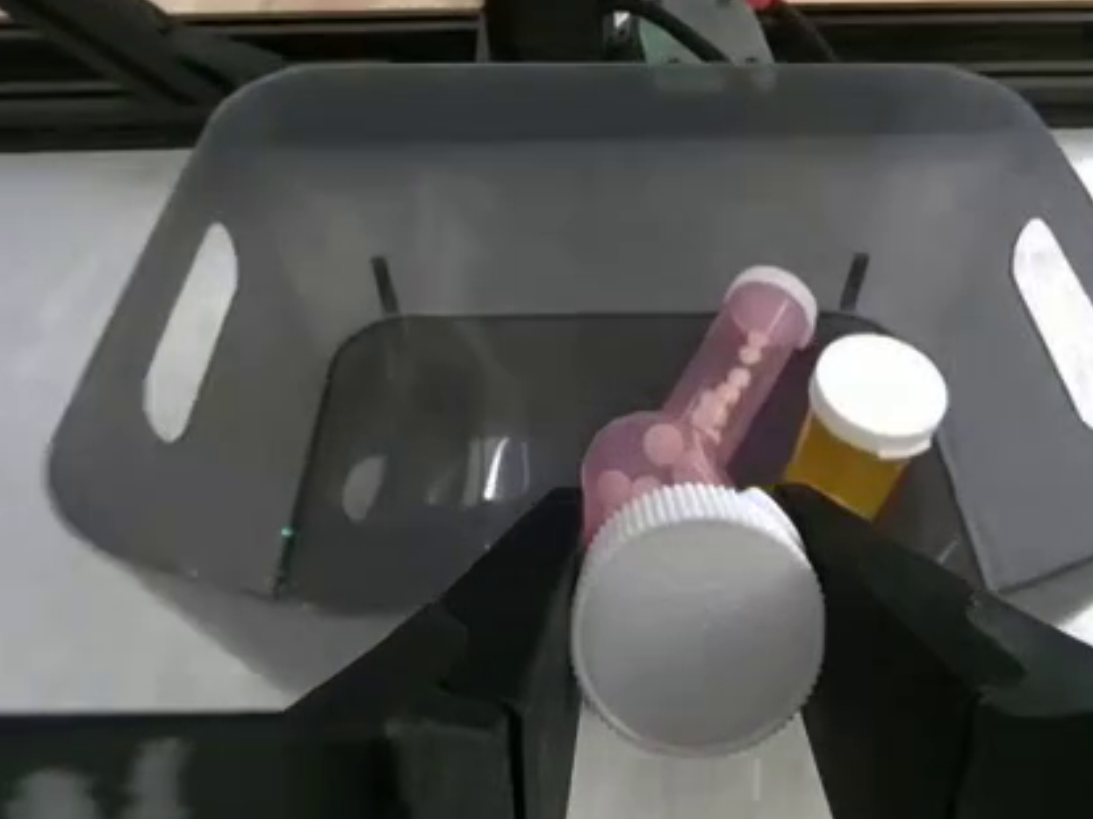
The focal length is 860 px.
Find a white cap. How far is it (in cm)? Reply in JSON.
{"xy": [699, 601], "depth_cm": 8.1}
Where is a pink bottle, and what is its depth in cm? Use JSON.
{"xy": [738, 346], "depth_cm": 19.8}
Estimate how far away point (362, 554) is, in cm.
20.8
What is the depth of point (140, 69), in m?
0.324
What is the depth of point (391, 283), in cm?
25.0
